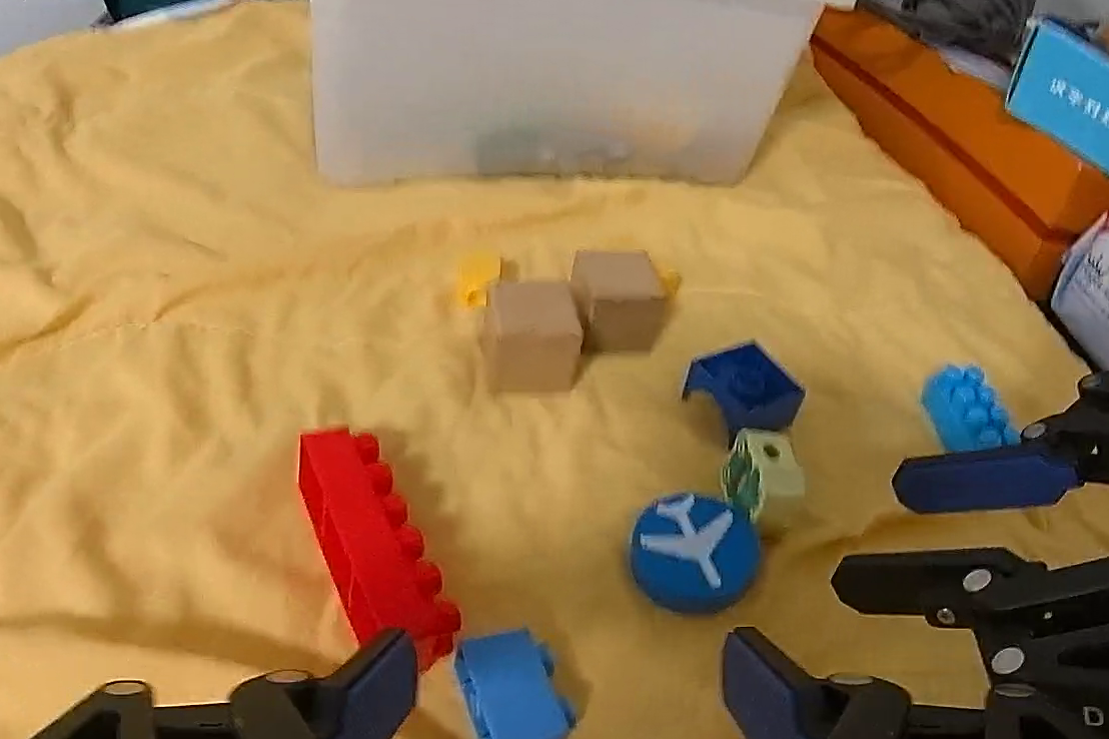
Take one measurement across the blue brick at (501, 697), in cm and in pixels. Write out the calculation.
True span ≈ 2.1 cm
Opposite edges: (468, 709), (550, 682)
Span in the image = √((550 − 468)² + (709 − 682)²) = 86 px
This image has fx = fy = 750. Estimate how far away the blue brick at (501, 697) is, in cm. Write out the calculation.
Distance = focal length × true span / span in the image = 750 × 2.1 / 86 = 18.3 cm
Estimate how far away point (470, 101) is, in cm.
30.9
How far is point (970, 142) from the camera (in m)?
0.395
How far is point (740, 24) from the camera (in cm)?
30.0
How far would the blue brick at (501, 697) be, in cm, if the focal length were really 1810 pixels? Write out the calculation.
Distance = focal length × true span / span in the image = 1810 × 2.1 / 86 = 44.2 cm
